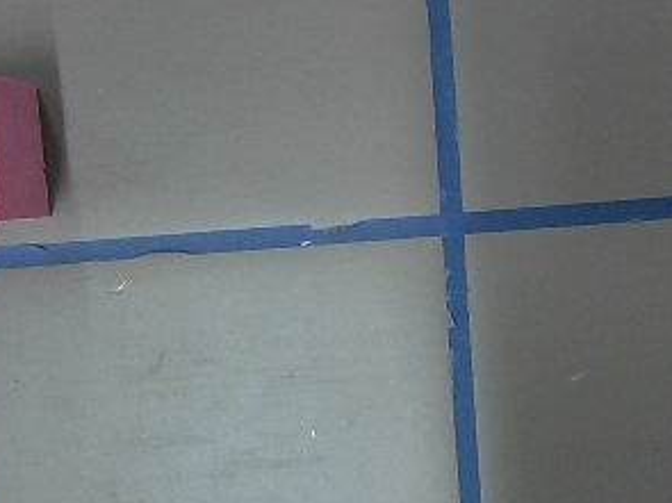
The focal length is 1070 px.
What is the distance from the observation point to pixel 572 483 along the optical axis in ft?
1.567

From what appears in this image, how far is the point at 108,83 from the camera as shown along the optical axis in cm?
48.4

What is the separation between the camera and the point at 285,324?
1.592 feet

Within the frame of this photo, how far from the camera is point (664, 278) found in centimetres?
46.5

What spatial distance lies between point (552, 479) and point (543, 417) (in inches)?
1.15

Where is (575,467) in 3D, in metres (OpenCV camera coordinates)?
(0.109, 0.099, 0.477)

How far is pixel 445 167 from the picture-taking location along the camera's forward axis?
0.471 metres

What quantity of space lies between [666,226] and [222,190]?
19.8 centimetres

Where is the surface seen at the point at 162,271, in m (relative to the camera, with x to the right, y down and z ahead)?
(-0.078, 0.010, 0.489)

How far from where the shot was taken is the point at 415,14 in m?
0.467

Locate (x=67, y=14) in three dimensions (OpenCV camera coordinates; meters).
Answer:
(-0.118, -0.104, 0.483)

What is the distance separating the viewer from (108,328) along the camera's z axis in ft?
1.622

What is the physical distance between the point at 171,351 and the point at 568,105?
0.210 m

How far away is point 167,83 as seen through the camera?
1.579 feet

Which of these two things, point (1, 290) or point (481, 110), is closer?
point (481, 110)

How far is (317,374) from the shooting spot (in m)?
0.486

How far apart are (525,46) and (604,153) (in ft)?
0.190

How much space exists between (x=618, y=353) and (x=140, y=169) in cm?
23.0

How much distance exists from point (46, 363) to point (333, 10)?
20.8cm
